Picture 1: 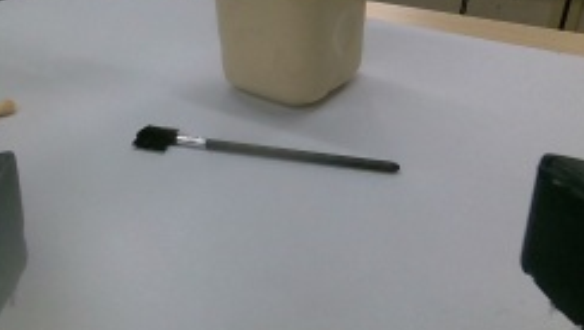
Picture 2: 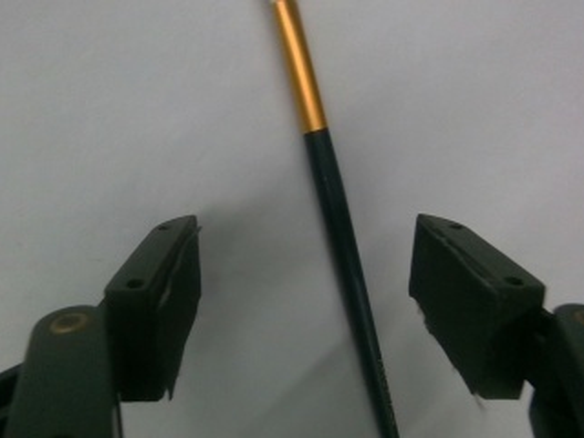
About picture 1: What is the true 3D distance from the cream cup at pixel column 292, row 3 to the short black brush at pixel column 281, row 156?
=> The distance is about 9.1 centimetres.
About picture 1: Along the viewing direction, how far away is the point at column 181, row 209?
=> I'd say 27.3 centimetres.
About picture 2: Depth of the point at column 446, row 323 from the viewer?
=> It's roughly 8.5 centimetres from the lens.
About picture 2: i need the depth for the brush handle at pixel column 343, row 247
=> Close to 12.1 centimetres.
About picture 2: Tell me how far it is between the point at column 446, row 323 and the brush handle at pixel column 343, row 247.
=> About 4.2 centimetres, straight-line.
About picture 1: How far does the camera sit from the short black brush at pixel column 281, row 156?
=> It's about 31.1 centimetres away.
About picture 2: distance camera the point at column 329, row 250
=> It's roughly 12.5 centimetres from the lens.
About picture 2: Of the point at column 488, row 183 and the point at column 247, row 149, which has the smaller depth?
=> The point at column 247, row 149, it seems.
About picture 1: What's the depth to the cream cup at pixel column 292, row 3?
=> It's 30.7 centimetres away.
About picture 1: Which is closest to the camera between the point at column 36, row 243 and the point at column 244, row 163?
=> Should be the point at column 36, row 243.
